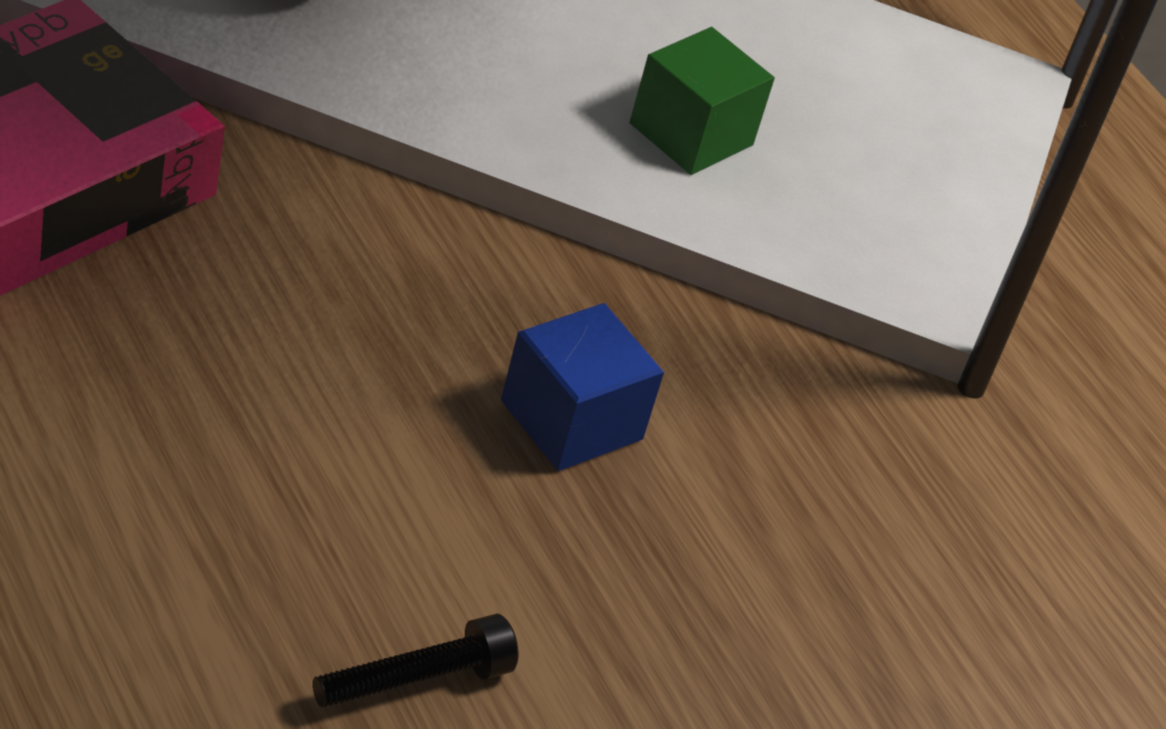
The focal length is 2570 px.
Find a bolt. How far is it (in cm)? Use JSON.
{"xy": [474, 650], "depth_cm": 63.6}
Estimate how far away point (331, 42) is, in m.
0.789
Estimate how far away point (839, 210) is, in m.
0.780
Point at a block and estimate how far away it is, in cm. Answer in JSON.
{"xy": [700, 99], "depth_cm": 76.1}
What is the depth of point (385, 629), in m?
0.649
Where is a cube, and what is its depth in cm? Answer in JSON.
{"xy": [581, 385], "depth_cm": 68.2}
